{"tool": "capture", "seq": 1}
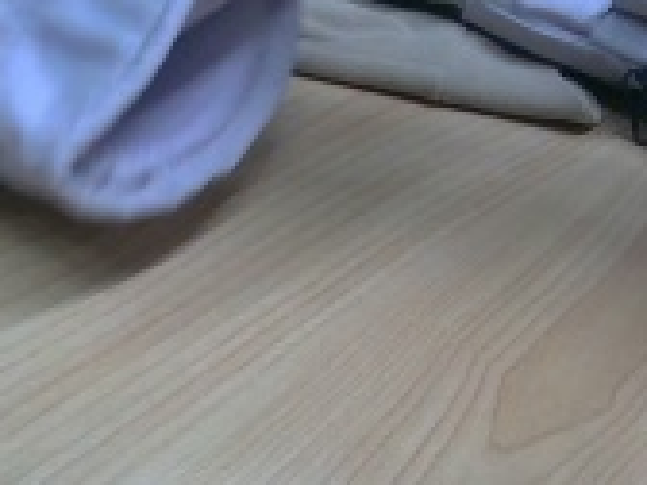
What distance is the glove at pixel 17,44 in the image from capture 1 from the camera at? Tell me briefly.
It's roughly 8.4 inches from the lens.

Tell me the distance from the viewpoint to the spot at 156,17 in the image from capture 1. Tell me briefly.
8.4 inches.

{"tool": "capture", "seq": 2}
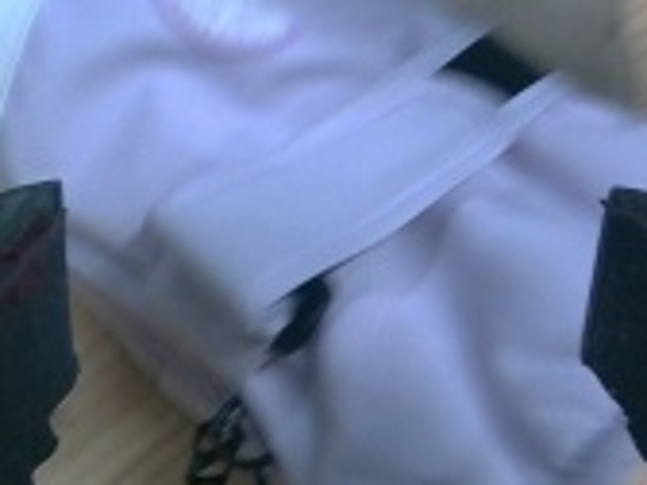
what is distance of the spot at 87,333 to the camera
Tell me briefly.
Roughly 7.8 inches.

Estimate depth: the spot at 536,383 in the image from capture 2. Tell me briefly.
I'd say 5.2 inches.

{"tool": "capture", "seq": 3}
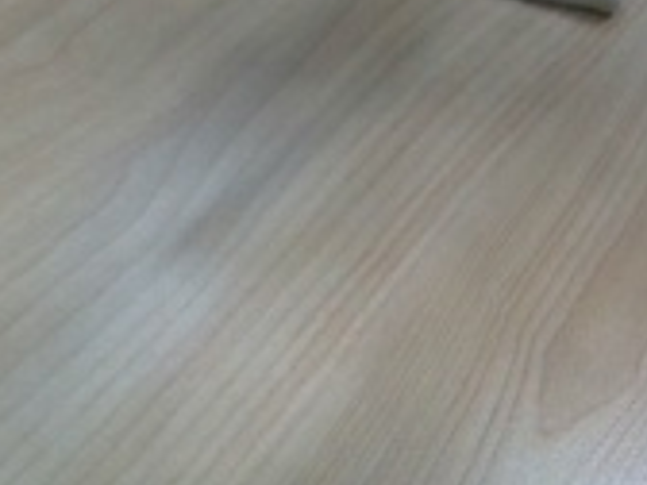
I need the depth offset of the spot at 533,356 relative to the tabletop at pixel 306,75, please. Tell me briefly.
Looks like -1.7 inches.

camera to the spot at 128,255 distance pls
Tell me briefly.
Around 8.6 inches.

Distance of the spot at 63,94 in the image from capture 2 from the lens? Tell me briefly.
It's roughly 6.1 inches from the lens.

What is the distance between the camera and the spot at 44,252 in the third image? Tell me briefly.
Close to 8.4 inches.

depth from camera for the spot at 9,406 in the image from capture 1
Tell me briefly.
Estimated at 6.8 inches.

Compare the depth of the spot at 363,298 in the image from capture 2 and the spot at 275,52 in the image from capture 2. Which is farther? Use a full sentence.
The spot at 275,52 in the image from capture 2 sits farther back.

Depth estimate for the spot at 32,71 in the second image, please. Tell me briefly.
6.1 inches or so.

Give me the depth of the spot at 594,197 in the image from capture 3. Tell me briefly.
Depth: 10.2 inches.

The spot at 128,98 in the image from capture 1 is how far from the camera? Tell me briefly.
Maybe 8.1 inches.

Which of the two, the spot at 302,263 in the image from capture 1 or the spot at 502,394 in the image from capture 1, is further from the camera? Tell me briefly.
The spot at 302,263 in the image from capture 1.

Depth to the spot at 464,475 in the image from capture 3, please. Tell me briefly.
I'd say 7.9 inches.

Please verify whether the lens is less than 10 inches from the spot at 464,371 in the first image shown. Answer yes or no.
Yes

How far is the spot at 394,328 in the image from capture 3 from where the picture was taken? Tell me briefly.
Looks like 8.7 inches.

